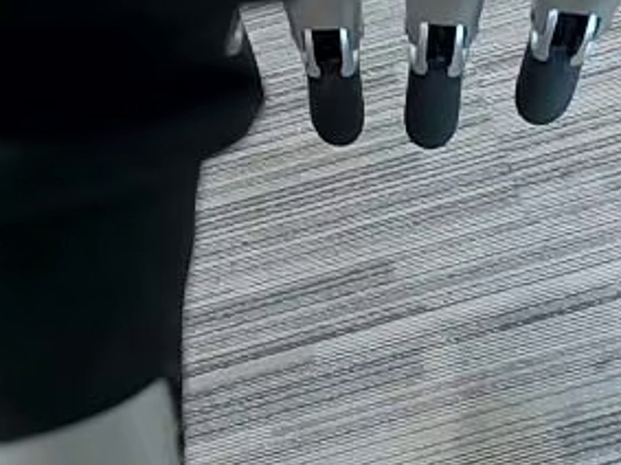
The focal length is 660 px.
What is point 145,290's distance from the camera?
0.222 ft

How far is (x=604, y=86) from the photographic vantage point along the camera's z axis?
2.204 ft

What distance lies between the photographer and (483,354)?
23.13 inches

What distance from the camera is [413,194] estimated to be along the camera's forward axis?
2.177 ft

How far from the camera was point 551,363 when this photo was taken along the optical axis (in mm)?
574

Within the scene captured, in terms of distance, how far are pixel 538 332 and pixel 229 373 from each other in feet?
0.954

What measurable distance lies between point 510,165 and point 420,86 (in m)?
0.507

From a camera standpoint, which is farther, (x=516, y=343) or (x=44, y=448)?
(x=516, y=343)

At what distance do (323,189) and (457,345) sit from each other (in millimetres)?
210

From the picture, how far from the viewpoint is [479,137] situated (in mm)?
676

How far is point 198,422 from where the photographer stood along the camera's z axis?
0.610 m

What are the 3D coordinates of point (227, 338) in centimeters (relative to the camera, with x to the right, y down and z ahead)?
(-7.8, 10.2, 63.7)

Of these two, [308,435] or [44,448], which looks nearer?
[44,448]

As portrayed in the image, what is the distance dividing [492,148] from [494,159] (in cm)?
1.3

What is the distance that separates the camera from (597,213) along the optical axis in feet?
2.031

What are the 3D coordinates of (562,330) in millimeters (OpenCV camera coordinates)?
(232, 89, 583)

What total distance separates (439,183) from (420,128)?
1.574 feet

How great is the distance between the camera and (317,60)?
0.167 m

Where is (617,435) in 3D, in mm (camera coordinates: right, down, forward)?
(268, 177, 540)

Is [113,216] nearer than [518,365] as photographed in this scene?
Yes

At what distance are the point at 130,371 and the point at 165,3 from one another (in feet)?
0.118
